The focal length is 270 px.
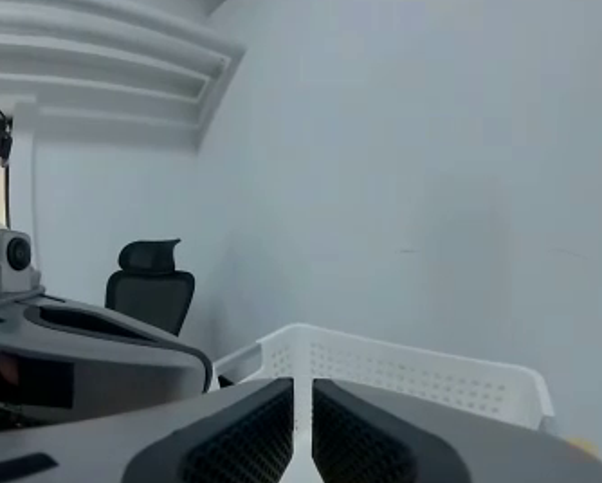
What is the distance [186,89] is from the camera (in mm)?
1476

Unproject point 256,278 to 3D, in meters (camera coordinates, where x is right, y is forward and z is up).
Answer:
(-0.213, 1.297, -0.178)

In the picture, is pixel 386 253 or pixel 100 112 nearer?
pixel 386 253

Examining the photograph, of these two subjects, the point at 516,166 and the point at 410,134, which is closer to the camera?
the point at 516,166

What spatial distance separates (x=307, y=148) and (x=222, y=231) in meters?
0.698

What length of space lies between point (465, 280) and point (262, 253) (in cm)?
85.2

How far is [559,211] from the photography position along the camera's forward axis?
51.3cm

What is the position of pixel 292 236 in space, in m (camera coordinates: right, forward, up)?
(-0.034, 1.113, 0.018)

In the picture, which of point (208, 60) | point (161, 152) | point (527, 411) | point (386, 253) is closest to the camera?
point (527, 411)

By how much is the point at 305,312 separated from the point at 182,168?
1.122 metres

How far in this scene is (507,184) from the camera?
59.3cm

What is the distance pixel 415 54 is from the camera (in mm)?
697

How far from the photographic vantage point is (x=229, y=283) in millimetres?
1464

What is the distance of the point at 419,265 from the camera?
2.553ft

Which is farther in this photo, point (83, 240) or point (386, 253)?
point (83, 240)

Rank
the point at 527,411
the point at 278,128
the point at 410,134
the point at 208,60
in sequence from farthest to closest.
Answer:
the point at 208,60
the point at 278,128
the point at 410,134
the point at 527,411

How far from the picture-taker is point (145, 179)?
1.393 meters

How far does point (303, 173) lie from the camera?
1.037 metres

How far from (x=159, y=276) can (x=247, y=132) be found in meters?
0.772

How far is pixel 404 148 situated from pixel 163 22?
3.616ft

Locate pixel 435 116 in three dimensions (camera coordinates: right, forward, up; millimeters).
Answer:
(383, 693, 360)

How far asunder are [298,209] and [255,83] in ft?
2.166

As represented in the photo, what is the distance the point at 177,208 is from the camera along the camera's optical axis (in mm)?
1545
